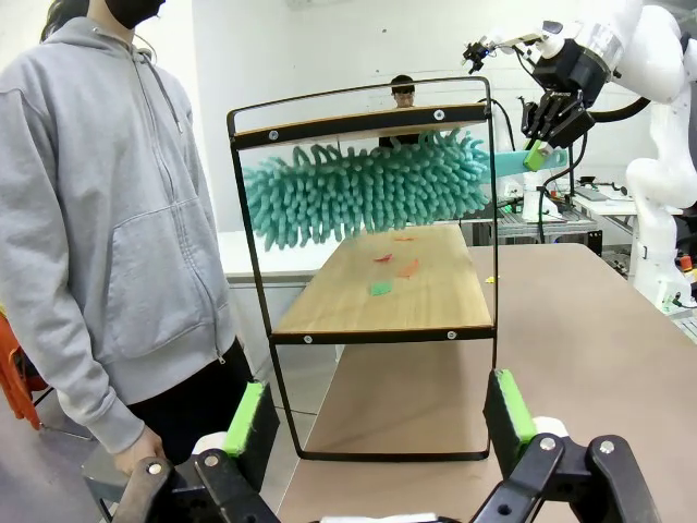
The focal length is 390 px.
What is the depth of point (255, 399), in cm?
12.6
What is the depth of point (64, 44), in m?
0.353
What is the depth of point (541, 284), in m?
0.767
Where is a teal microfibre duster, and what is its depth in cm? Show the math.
Position in the image: (366, 191)
Edges: (363, 150), (374, 231)
Size in the image = sqrt((374 - 363)**2 + (231 - 150)**2) = 82 px
Actual size ~ 8.3 cm
Depth = focal length * actual size / size in the image = 390 * 8.3 / 82 = 39.5 cm
